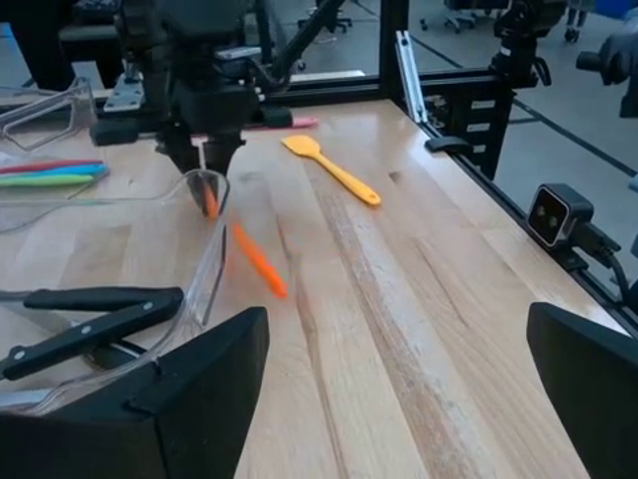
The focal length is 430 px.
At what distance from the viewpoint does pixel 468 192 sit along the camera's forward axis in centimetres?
45.8

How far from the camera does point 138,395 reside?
0.07m

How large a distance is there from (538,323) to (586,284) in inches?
11.51

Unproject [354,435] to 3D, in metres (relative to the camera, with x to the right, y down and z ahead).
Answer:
(0.021, 0.114, 0.247)

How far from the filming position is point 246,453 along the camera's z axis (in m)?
0.24

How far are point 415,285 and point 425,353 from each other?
0.07 metres

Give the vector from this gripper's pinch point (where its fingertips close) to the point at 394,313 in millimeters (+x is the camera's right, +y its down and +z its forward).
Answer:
(38, 35, 214)

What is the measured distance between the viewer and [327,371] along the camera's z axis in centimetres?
28.3

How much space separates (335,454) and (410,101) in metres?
0.53

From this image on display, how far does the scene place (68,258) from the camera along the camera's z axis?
1.302 feet

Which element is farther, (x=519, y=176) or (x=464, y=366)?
(x=519, y=176)

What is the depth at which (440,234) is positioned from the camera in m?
0.40

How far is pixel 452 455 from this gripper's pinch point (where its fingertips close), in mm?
168

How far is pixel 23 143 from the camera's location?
60.5 cm

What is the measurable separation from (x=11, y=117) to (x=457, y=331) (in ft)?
2.21

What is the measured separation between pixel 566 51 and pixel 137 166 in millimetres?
4602

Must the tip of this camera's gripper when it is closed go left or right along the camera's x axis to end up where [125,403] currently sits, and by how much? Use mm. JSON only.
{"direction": "left", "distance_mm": 47}

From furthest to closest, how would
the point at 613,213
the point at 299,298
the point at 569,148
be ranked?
the point at 569,148 → the point at 613,213 → the point at 299,298

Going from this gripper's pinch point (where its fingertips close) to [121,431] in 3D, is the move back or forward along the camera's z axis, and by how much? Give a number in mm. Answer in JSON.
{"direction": "back", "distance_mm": 54}

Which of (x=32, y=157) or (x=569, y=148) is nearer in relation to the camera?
(x=32, y=157)

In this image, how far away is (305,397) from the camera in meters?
0.27

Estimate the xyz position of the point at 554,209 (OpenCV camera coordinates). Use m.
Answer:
(0.202, -0.026, 0.353)

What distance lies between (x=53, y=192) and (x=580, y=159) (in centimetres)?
244.9

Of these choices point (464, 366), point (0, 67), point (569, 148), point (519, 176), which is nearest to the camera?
point (464, 366)

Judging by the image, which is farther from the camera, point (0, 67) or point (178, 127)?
point (0, 67)

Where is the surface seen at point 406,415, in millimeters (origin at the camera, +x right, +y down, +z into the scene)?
(53, 106, 254)

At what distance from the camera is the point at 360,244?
39.4 centimetres
